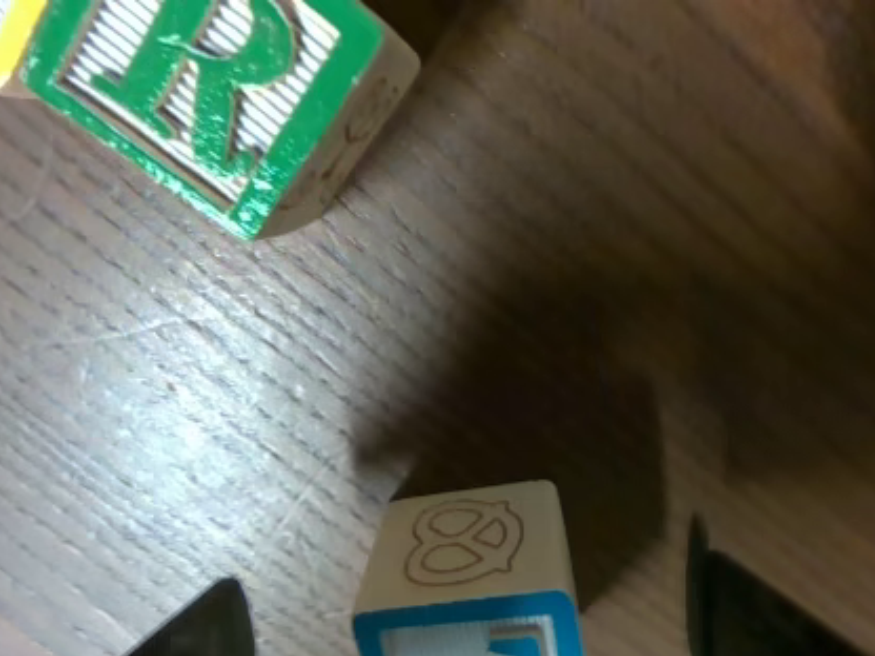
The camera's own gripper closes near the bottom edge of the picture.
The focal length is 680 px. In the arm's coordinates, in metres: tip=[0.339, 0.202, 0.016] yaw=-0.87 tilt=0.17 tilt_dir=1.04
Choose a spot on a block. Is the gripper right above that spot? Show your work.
Block: at (467, 640)
Spot straight below the gripper: (448, 625)
Gap right in the image: about 0.003 m
Gap up in the image: about 0.001 m
Image right, in the arm's axes = (cos(yaw), sin(yaw)) = (cos(-0.87), sin(-0.87)) = (0.645, -0.764)
Image up, in the arm's axes = (-sin(yaw), cos(yaw)) = (0.764, 0.645)
Move = gap right * image right + gap up * image up = 0.003 * (0.645, -0.764) + 0.001 * (0.764, 0.645) = (0.003, -0.002) m
Goal = tip + move = (0.339, 0.202) + (0.003, -0.002) = (0.342, 0.200) m
Length of the move = sqrt(0.003^2 + (-0.002)^2) = 0.004 m
Lined up (within 0.02 m)? 0.004 < 0.02, so yes
